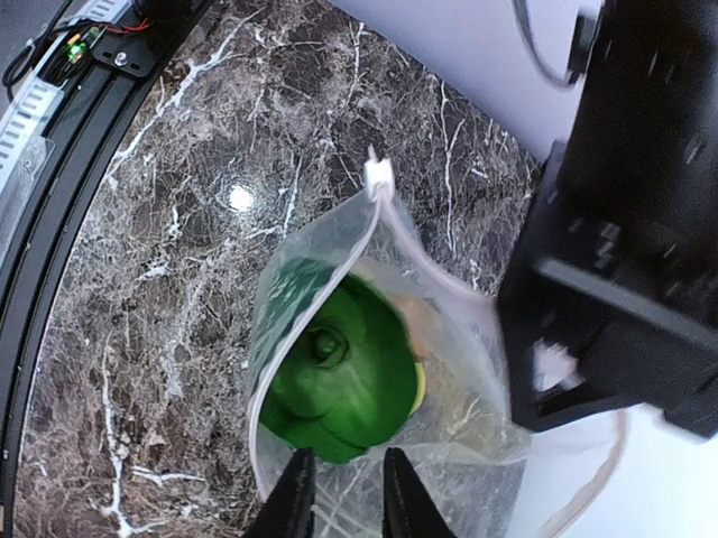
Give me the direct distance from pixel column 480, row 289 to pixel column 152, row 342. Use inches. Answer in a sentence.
My estimate is 17.0 inches.

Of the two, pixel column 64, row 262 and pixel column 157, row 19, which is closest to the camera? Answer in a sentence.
The closer one is pixel column 64, row 262.

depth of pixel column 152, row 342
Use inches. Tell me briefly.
Approximately 12.1 inches.

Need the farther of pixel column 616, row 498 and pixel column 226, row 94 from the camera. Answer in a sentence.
Pixel column 616, row 498 is further away.

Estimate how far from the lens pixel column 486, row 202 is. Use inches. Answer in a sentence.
The camera is 22.2 inches from pixel column 486, row 202.

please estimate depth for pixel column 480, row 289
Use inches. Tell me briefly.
Around 21.0 inches.

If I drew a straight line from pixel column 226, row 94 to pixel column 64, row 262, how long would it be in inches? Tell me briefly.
9.3 inches

